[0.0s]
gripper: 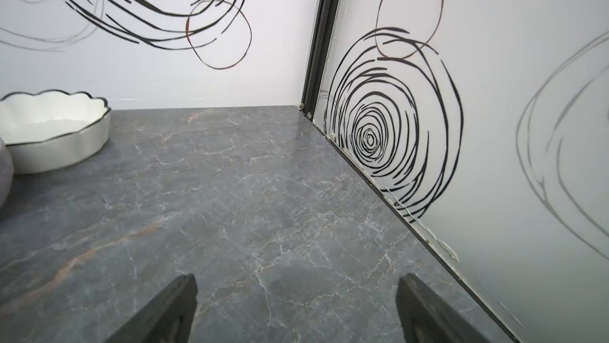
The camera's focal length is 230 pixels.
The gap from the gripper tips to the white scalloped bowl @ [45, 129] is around 41.3 centimeters.
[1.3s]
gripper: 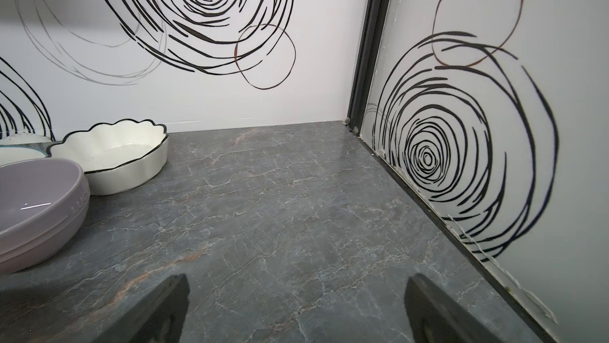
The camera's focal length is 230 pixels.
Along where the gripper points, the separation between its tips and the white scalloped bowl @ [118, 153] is 25.7 centimeters.
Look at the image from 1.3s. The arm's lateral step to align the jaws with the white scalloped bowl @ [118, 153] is 28.3 centimeters to the left.
